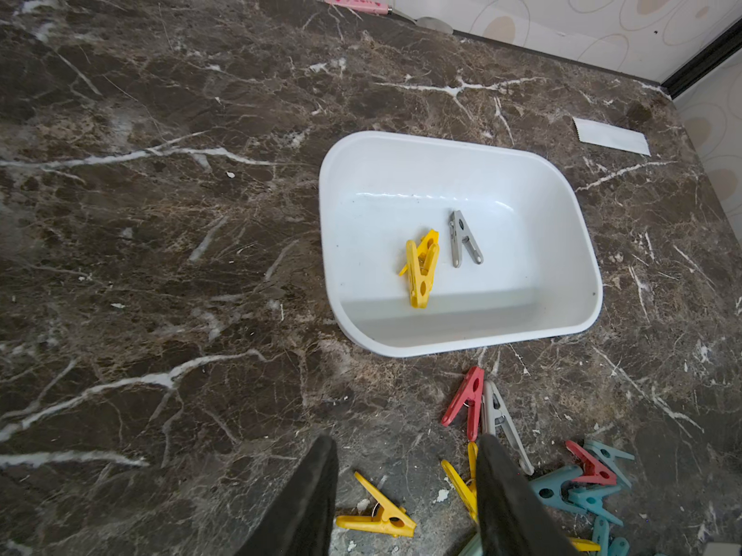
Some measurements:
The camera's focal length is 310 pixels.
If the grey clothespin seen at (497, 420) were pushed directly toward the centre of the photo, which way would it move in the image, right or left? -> Left.
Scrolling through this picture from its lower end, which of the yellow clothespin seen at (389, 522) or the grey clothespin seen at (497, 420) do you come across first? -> The yellow clothespin.
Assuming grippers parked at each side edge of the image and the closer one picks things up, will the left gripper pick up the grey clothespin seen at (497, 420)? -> No.
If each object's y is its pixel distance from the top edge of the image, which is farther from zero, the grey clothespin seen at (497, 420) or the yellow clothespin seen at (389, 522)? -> The yellow clothespin.
